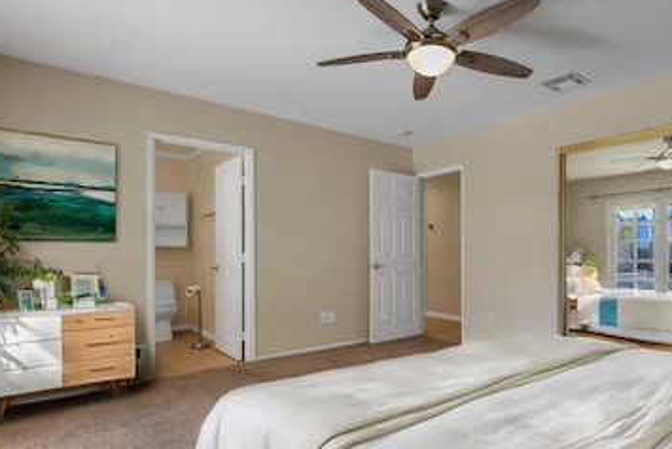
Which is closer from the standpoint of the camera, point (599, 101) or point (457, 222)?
point (599, 101)

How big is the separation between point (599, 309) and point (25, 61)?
16.5 feet

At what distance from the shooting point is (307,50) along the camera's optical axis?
342cm

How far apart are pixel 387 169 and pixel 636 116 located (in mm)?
3042

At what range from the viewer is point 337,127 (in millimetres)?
5425

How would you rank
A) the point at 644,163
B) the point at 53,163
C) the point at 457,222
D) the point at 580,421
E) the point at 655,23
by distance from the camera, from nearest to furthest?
1. the point at 580,421
2. the point at 655,23
3. the point at 644,163
4. the point at 53,163
5. the point at 457,222

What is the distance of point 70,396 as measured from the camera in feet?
13.2

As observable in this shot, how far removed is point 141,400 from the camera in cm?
382

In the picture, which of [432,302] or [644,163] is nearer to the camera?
[644,163]

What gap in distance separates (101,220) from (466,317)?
365cm

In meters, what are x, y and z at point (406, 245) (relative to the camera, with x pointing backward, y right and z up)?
(-5.90, 0.96, -0.29)

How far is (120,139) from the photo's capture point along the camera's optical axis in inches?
173

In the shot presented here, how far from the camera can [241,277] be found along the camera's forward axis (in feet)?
16.7

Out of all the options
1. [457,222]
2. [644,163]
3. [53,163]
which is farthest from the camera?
[457,222]

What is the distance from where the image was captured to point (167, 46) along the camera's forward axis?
359cm

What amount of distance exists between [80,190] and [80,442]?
2.01 meters

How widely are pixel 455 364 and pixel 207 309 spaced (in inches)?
182

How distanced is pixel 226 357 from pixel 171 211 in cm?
238

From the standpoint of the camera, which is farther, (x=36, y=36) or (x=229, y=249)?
(x=229, y=249)

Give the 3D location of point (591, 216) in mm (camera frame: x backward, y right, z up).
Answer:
(-3858, 2344, 65)

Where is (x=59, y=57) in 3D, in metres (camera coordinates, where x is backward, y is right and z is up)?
(-3.98, -1.94, 1.20)

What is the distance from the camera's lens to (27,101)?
4.11 meters

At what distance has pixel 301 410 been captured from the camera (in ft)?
5.55
